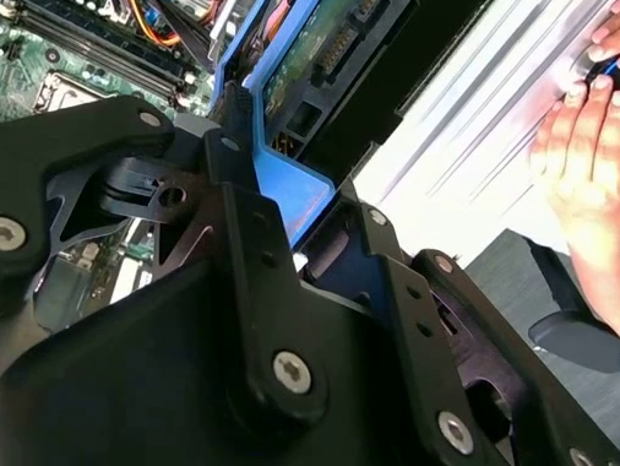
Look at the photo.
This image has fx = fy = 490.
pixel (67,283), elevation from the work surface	74 millimetres
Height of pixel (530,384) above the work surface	344 millimetres
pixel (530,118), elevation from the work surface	0 millimetres
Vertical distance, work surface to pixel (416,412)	359 millimetres
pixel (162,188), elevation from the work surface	310 millimetres
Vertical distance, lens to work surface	402 millimetres
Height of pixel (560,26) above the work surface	0 millimetres
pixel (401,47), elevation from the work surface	281 millimetres
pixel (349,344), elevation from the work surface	344 millimetres
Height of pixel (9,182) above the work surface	336 millimetres
